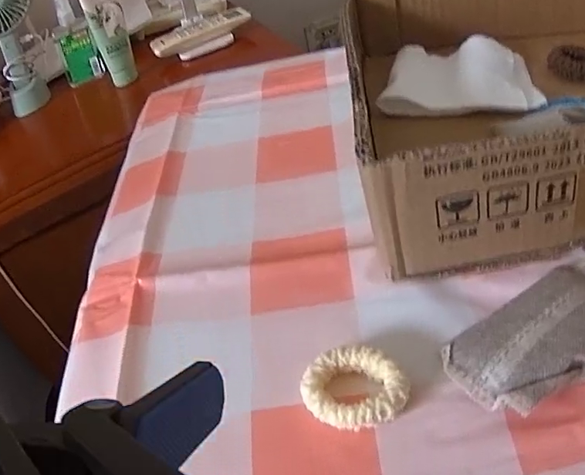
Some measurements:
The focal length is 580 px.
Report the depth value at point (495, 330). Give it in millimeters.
That's 240 mm.

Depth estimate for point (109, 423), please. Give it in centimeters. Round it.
Around 9 cm.

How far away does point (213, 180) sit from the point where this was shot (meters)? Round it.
The depth is 0.39 m.

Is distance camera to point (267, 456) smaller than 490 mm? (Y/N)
Y

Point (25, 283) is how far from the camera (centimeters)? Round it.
Maybe 62 cm.

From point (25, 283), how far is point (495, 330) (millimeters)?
Around 556 mm.

